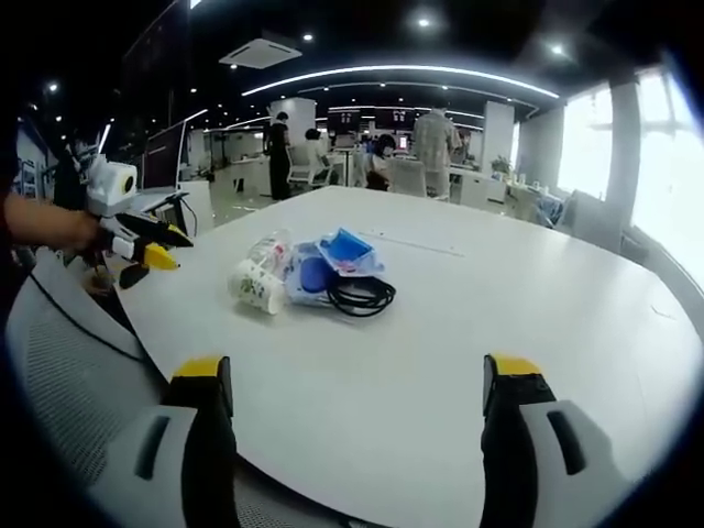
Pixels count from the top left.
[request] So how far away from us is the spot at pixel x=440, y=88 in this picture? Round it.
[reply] 394 centimeters
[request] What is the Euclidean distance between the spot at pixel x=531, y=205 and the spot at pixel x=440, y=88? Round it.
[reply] 356 centimeters
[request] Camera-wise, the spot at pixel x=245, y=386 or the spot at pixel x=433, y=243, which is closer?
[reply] The spot at pixel x=245, y=386
